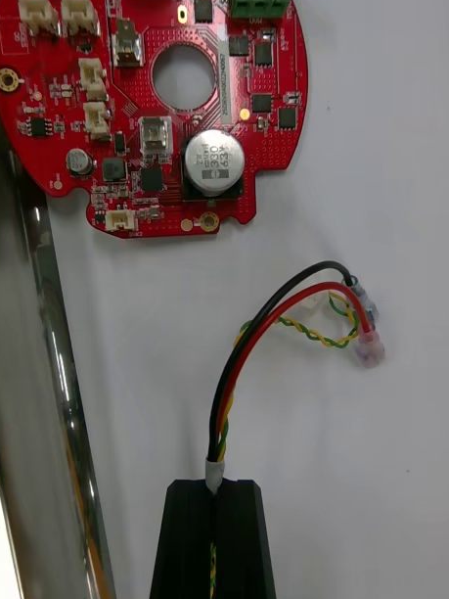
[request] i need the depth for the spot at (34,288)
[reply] 12.3 cm
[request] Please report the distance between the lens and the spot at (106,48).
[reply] 10.9 cm
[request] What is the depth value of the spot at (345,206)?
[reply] 12.4 cm
